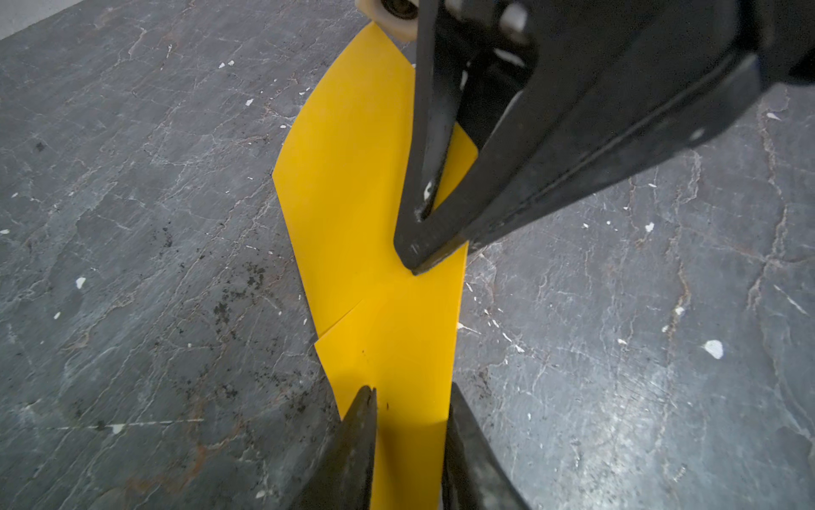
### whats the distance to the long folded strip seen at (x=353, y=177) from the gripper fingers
8.5cm

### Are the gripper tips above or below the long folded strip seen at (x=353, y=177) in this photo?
below

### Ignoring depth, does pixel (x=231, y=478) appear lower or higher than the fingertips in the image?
lower

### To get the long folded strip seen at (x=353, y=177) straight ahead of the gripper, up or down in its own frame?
up

